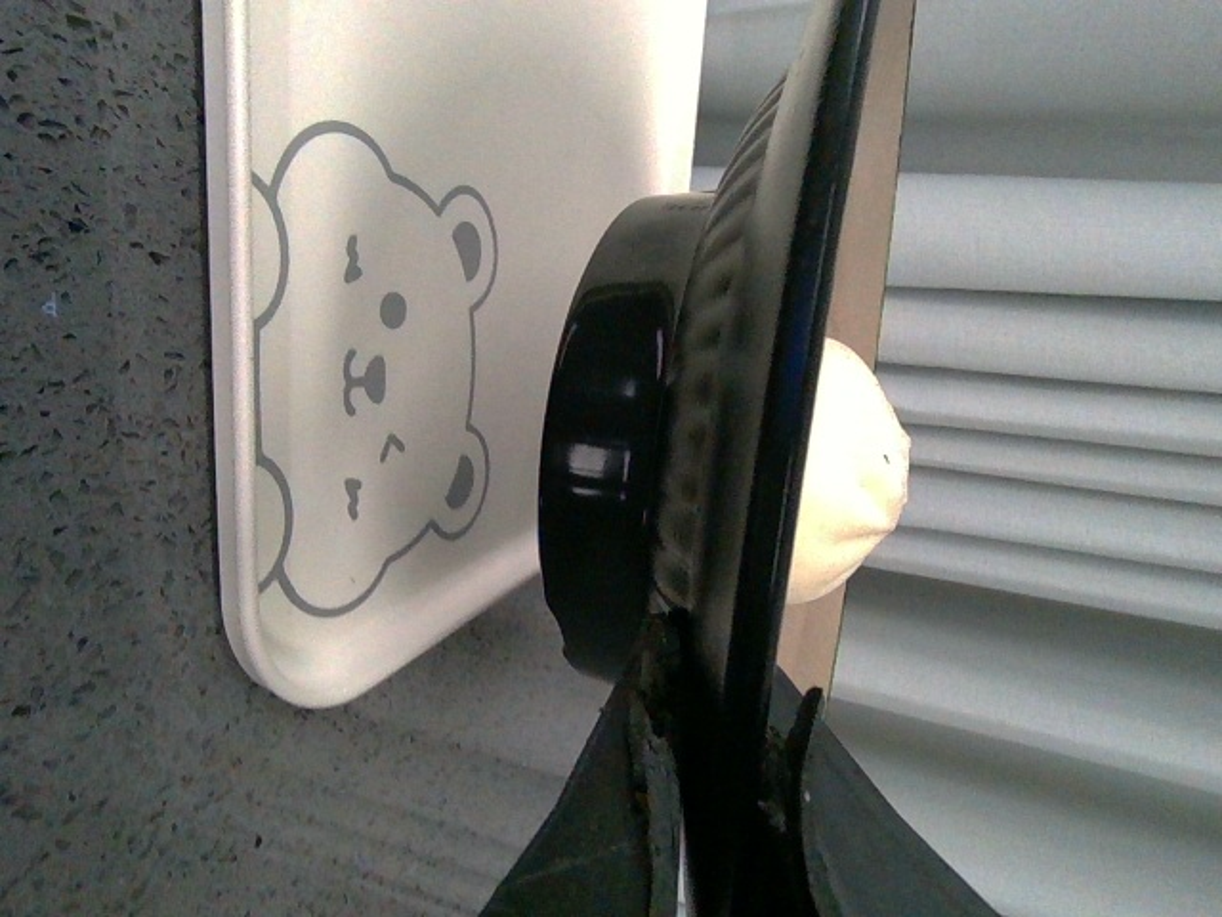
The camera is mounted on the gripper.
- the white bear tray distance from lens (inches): 7.2
